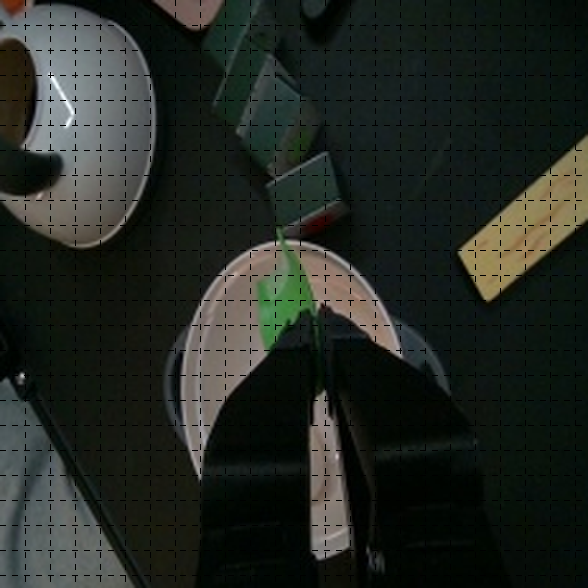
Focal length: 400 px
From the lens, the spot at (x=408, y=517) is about 7.1 cm away.
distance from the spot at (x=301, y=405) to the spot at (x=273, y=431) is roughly 1.0 cm
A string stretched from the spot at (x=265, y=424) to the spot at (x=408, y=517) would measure 2.9 cm.
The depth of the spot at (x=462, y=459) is 7.1 cm.
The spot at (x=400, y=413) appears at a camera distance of 8.0 cm.
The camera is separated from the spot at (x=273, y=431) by 7.8 cm.
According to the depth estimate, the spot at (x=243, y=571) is 6.7 cm from the camera.
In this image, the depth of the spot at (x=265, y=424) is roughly 7.9 cm.
